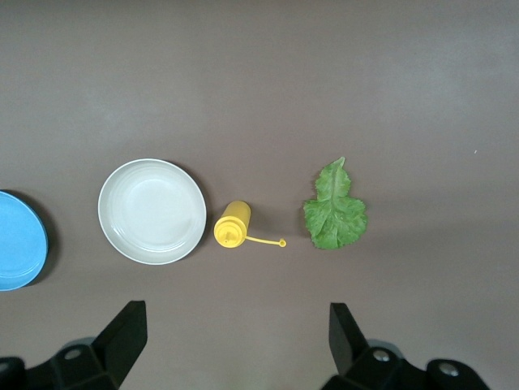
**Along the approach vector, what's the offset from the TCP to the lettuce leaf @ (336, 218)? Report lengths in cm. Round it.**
roughly 41 centimeters

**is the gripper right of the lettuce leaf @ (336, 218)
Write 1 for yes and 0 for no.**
0

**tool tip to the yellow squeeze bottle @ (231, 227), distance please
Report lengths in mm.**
roughly 279 millimeters

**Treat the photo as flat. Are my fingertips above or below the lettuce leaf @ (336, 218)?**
below

